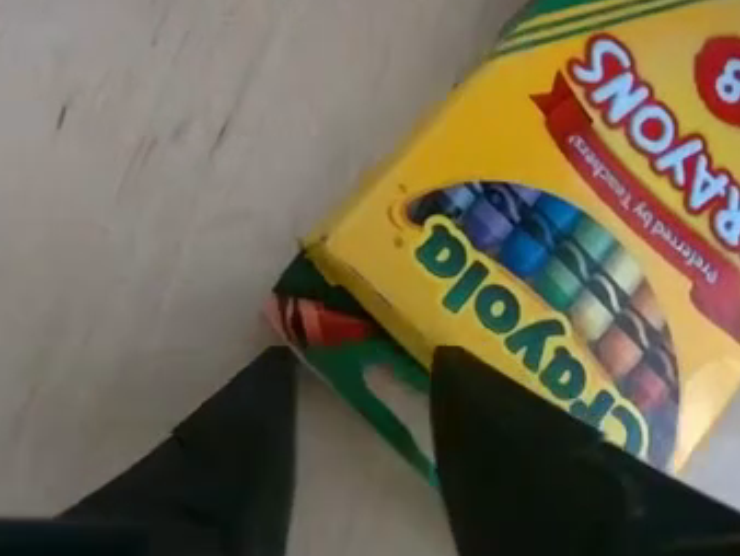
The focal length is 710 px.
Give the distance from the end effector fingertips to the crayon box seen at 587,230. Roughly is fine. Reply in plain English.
Straight-line range from the fingertips to the crayon box seen at 587,230: 46 mm.
